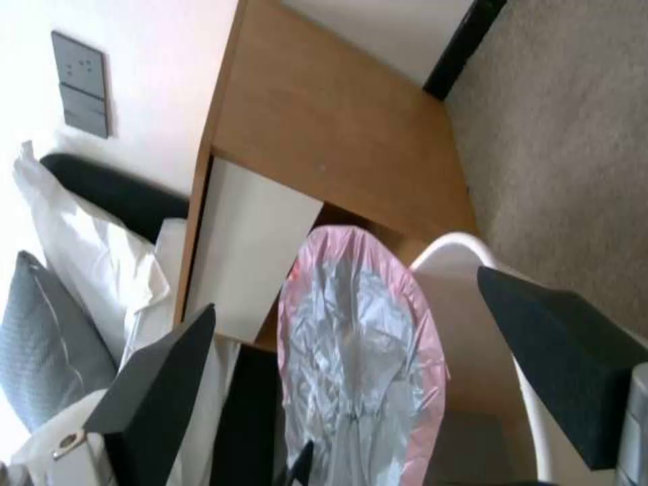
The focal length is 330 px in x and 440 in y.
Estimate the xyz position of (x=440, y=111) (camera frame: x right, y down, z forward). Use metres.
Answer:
(0.240, -0.207, 0.681)

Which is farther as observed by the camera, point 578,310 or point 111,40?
point 111,40

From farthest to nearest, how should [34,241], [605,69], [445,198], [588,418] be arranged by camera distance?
[34,241], [445,198], [605,69], [588,418]

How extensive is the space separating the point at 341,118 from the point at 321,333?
0.30 meters

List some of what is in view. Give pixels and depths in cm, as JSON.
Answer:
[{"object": "bag", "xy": [357, 350], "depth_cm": 27.1}]

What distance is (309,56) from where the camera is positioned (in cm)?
55.1

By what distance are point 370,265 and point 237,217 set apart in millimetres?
254

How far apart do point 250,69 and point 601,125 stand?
46.5 cm

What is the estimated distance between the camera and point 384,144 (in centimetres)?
53.8

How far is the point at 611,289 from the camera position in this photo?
369 mm

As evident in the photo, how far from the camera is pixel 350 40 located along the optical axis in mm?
633

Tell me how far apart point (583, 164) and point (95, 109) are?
0.91 metres

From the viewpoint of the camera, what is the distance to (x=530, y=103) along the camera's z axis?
19.94 inches

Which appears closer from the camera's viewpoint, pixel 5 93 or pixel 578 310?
pixel 578 310

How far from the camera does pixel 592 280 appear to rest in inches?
15.26

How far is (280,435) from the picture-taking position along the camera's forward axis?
728 millimetres

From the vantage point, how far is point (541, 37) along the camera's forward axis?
0.51m

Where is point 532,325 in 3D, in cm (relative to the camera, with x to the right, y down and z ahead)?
(6.2, 1.8, 9.7)
